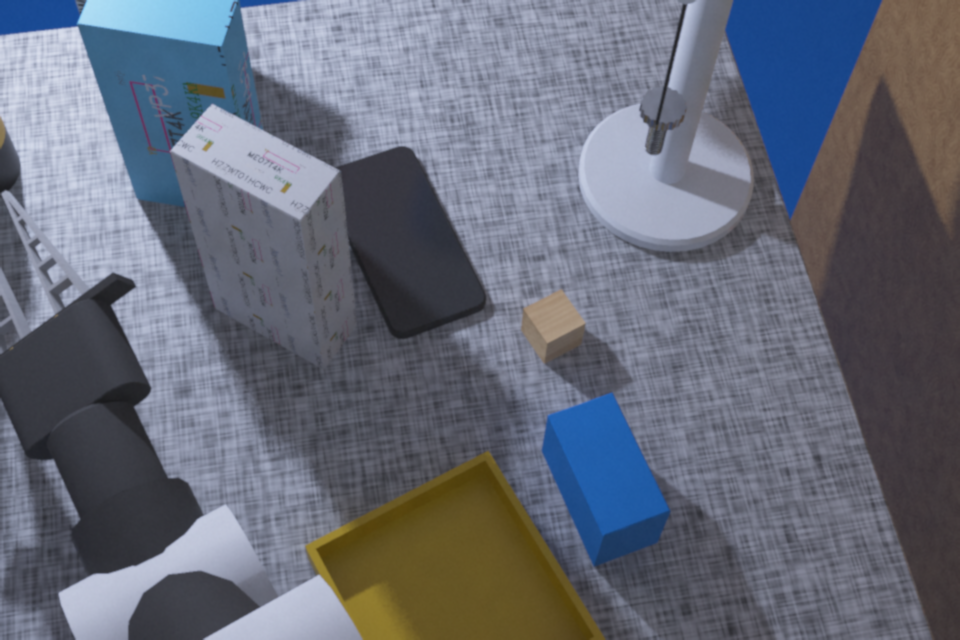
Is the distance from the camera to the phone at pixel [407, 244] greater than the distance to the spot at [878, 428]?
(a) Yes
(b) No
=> (b)
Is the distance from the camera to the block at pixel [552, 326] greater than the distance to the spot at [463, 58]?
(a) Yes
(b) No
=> (b)
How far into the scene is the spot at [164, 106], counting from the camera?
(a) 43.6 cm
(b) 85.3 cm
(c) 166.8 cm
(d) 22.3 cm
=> (b)
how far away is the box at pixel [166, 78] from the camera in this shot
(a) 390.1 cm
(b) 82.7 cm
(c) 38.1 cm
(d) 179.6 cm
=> (b)
